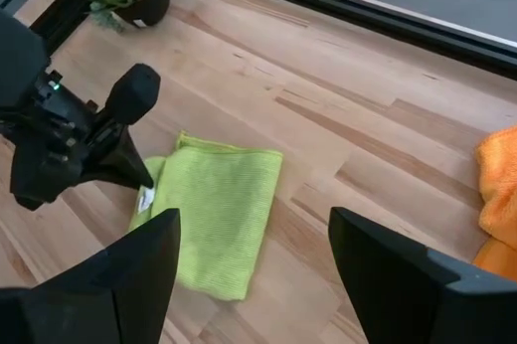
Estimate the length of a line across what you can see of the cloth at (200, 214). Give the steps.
Physical size ≈ 16.4 cm
Endpoints: (183, 285), (218, 144)
Size in the image = √((218 - 183)² + (285 - 144)²) = 145 px
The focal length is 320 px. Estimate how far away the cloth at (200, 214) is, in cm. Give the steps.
Depth = focal length × physical size / size in the image = 320 × 16.4 / 145 = 36.2 cm
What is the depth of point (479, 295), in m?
0.050
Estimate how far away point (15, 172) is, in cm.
27.0
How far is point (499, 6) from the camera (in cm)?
35.2
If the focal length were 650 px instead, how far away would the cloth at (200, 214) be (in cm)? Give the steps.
Depth = focal length × physical size / size in the image = 650 × 16.4 / 145 = 73.5 cm
